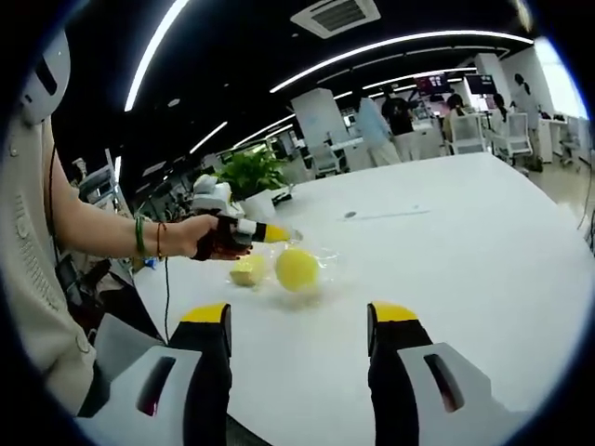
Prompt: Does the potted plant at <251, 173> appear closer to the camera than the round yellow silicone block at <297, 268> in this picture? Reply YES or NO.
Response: NO

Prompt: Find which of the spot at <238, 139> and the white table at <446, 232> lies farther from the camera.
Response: Checking the spot at <238, 139> against the white table at <446, 232>, the farther from the camera turns out to be the spot at <238, 139>.

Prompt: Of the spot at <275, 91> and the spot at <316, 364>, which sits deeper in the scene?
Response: Of the spot at <275, 91> and the spot at <316, 364>, the one with the larger depth is the spot at <275, 91>.

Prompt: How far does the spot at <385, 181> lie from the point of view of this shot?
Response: Relative to the camera, the spot at <385, 181> sits at a depth of 78.2 cm.

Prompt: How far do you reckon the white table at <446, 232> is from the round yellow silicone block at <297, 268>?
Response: Taking depth into account, the white table at <446, 232> and the round yellow silicone block at <297, 268> are 32.9 cm apart.

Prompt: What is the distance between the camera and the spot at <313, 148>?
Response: The photo places the spot at <313, 148> at a depth of 357.4 cm.

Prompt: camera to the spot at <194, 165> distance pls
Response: By my estimate, the spot at <194, 165> is 511.5 cm from the camera.

